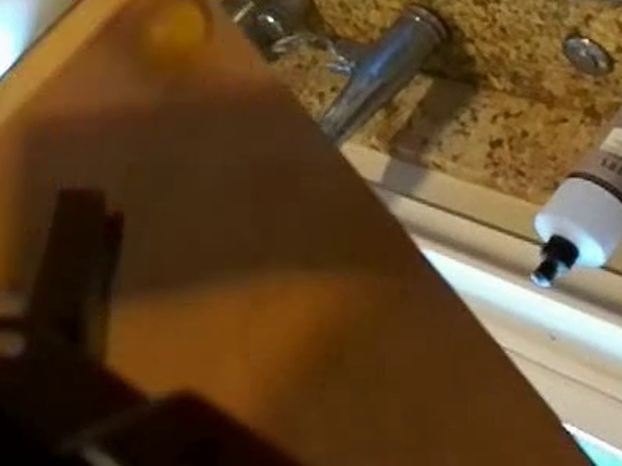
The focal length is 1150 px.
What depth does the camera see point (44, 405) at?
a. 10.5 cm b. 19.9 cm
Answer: a
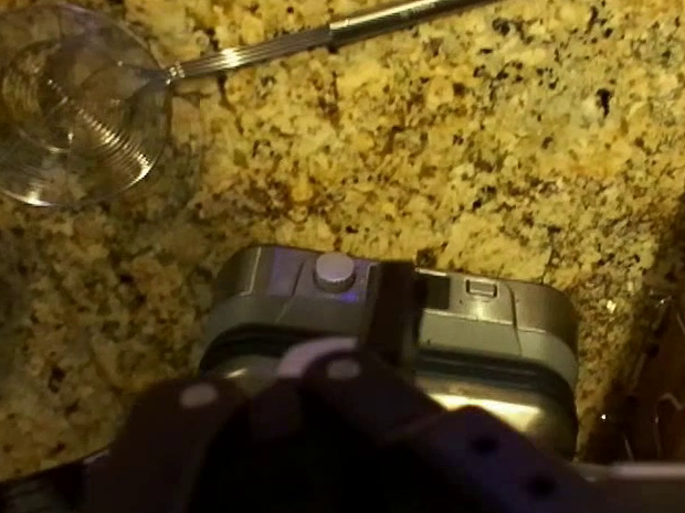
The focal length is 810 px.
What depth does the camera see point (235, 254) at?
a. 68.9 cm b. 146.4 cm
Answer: a
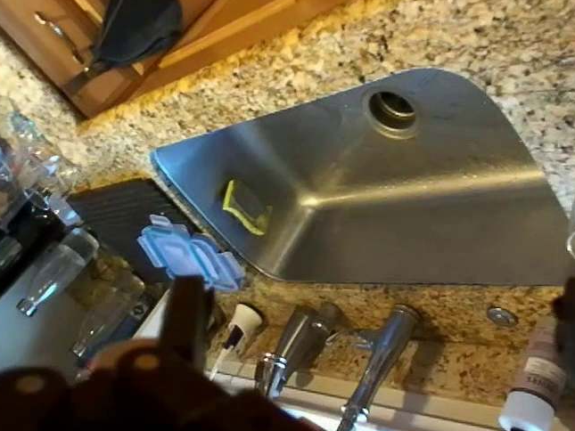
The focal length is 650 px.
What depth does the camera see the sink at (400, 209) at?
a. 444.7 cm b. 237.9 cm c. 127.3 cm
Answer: c
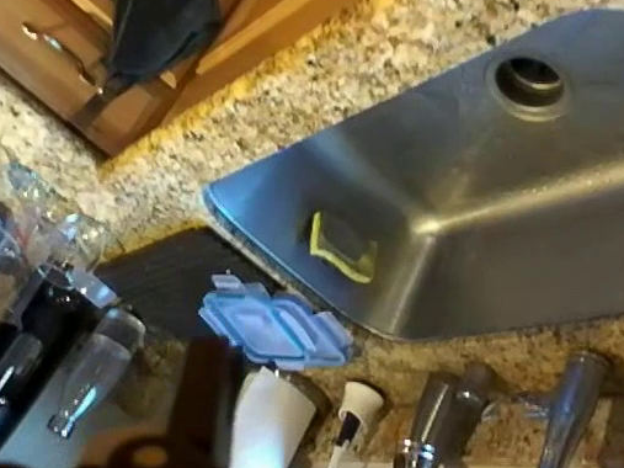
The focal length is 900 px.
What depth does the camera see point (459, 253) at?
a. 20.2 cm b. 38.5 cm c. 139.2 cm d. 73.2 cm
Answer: c
